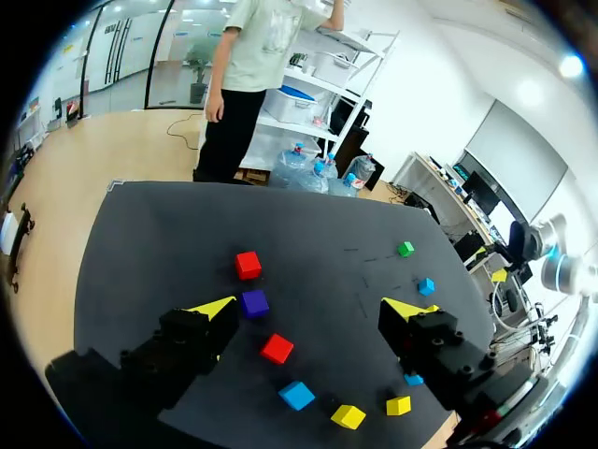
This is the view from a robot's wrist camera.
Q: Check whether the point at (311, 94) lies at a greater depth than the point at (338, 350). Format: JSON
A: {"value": true}
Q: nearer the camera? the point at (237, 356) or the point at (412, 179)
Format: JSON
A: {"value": "point at (237, 356)"}
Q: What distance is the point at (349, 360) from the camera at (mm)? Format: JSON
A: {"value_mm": 256}
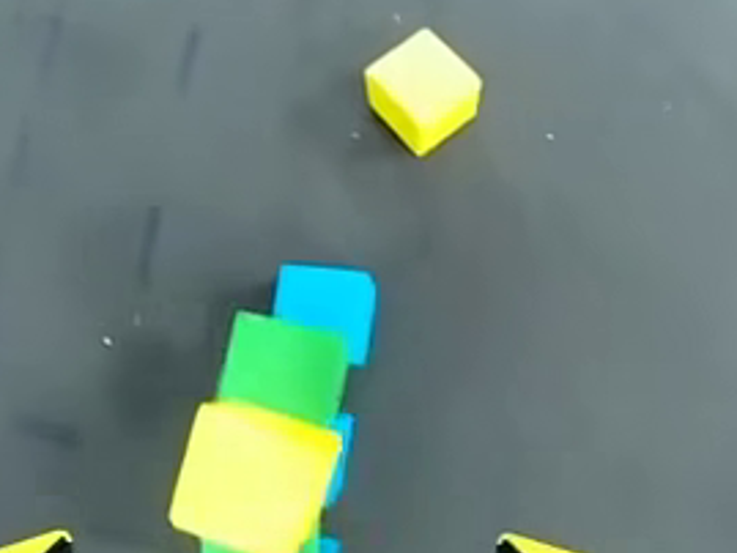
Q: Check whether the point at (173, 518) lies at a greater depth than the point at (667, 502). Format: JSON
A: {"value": false}
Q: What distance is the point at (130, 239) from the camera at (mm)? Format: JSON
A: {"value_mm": 227}
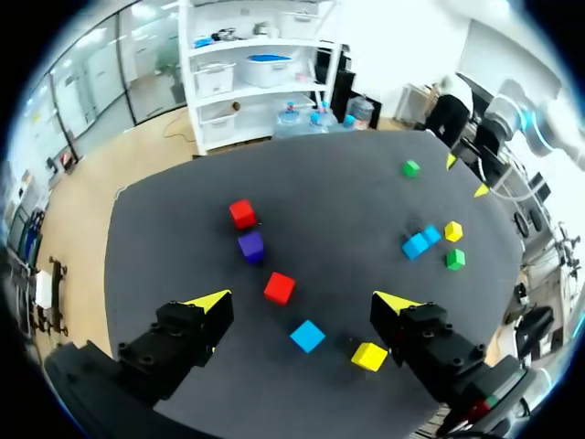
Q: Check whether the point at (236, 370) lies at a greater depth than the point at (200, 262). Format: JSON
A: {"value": false}
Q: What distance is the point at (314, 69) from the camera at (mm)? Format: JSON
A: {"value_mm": 1481}
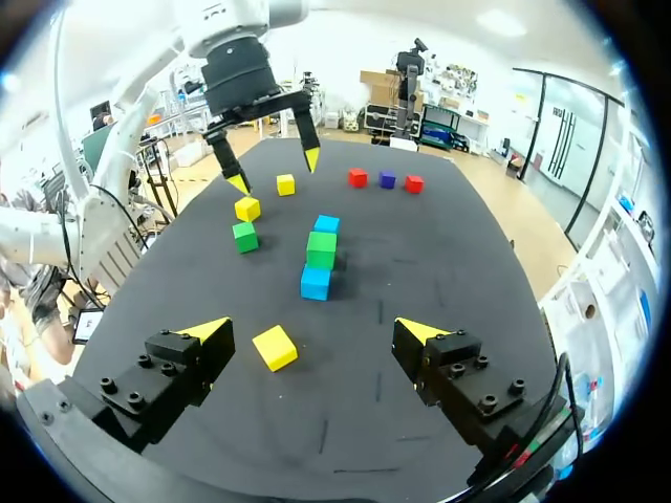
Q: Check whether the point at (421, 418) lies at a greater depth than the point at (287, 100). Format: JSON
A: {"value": false}
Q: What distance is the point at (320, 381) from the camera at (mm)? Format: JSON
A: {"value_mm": 183}
